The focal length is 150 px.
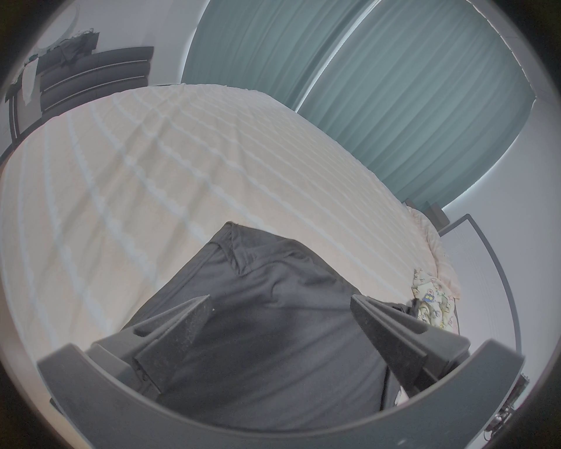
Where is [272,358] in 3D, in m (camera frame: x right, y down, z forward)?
(-0.008, 0.150, 0.135)

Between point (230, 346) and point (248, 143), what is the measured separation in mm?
417

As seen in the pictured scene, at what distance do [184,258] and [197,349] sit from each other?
100mm

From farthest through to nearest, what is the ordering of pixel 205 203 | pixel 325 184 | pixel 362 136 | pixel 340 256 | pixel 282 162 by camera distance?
pixel 362 136
pixel 325 184
pixel 282 162
pixel 340 256
pixel 205 203

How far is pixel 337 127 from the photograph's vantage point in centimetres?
116.0

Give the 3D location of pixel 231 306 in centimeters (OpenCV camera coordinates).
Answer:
(-5.3, 9.0, 15.0)

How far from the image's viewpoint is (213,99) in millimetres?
458

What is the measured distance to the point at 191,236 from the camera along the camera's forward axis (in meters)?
0.176

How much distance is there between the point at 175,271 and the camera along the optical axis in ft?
0.475

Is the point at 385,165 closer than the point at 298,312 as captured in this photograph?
No

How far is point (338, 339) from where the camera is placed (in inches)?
7.23

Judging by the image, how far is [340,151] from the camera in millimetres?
836

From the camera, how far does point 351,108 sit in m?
1.011

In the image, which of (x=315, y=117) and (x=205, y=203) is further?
(x=315, y=117)

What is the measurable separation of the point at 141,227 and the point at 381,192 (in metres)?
1.009

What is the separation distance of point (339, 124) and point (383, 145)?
1.455 ft

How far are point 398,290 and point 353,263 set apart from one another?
20.2 centimetres

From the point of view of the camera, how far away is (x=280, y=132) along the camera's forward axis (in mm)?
526

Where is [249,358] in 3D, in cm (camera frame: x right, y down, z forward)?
(-3.2, 14.1, 12.5)

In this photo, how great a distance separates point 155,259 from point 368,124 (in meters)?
1.557

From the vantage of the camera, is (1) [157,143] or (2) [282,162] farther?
(2) [282,162]

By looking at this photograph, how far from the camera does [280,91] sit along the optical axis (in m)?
1.104

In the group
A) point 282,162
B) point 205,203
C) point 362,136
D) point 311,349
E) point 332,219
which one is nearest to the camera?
point 311,349
